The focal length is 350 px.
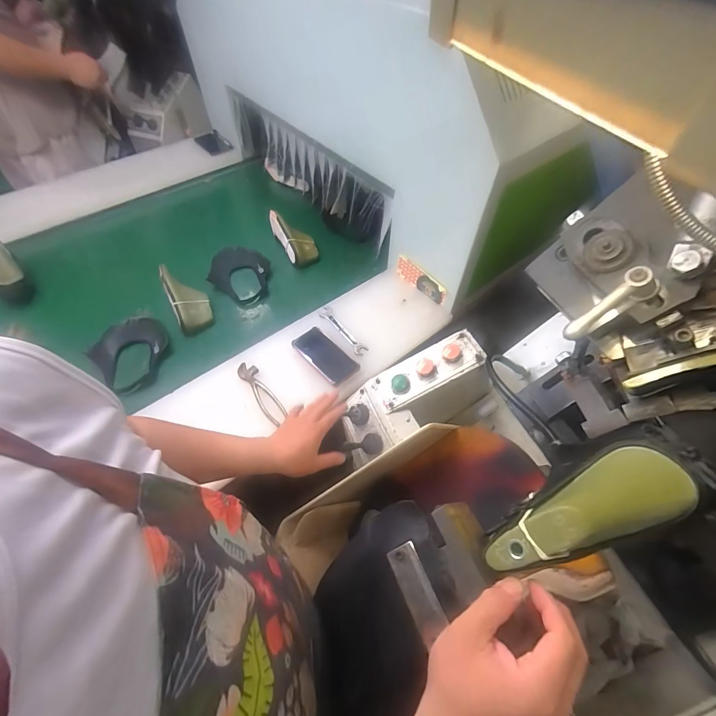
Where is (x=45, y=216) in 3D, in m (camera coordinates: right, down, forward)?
(-1.186, -0.538, 1.348)

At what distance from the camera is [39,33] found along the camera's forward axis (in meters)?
1.072

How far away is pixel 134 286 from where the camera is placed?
1122mm

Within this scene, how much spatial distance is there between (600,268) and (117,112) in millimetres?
1793

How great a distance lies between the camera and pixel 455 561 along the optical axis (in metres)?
0.341

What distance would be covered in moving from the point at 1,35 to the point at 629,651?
1977 millimetres

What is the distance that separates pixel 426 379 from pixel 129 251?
1.080m

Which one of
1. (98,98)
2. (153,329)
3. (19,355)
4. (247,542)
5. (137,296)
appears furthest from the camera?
(98,98)

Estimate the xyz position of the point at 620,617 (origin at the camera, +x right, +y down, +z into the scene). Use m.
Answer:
(0.448, 0.442, 0.605)

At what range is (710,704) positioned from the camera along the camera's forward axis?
16.71 inches

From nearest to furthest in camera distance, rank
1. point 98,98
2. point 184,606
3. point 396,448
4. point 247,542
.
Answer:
1. point 184,606
2. point 247,542
3. point 396,448
4. point 98,98

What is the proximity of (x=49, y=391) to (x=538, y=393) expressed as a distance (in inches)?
30.58

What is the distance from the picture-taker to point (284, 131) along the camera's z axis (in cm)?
103.4

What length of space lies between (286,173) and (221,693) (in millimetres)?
1313

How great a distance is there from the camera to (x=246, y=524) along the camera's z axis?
36.7cm

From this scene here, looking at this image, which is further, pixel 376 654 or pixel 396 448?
pixel 396 448

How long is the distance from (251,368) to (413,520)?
1.827 ft

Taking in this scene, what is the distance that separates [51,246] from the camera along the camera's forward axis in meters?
1.146

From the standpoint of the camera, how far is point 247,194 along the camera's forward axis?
53.28 inches

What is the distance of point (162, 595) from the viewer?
0.719 ft

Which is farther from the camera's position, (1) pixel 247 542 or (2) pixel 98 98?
(2) pixel 98 98

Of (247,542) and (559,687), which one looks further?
(247,542)

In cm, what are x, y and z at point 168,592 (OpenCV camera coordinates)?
(-12.0, 14.8, 22.4)
